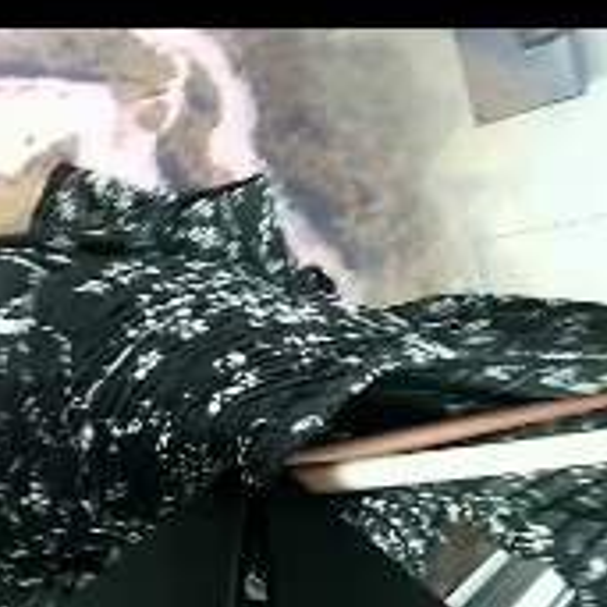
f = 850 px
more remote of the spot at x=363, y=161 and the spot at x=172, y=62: The spot at x=363, y=161.
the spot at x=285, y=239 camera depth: 18.6 in.
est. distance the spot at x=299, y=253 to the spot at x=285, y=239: 1.5 in.
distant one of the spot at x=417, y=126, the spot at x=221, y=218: The spot at x=417, y=126.
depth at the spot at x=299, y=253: 20.1 in.
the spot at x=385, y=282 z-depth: 22.2 in.
